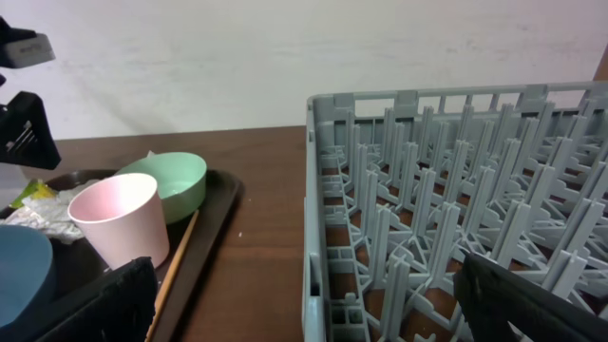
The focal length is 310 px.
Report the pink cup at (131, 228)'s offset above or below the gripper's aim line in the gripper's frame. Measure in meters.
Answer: down: 0.085
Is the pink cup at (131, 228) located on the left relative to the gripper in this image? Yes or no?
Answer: yes
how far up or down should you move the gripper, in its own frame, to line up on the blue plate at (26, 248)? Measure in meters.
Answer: down: 0.123
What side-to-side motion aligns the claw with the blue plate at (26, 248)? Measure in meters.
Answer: left: 0.270
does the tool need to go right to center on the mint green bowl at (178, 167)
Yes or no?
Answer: no
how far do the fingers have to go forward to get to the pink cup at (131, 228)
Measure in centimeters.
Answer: 14.7
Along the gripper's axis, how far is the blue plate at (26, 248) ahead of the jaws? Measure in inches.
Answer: 6.5
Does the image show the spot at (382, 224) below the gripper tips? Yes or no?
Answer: no
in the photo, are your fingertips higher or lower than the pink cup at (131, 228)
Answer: lower
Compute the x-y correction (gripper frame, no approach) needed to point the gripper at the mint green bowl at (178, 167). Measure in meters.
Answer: left: 0.176, down: 0.106
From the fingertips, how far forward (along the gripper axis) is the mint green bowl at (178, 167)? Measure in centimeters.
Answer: 32.3
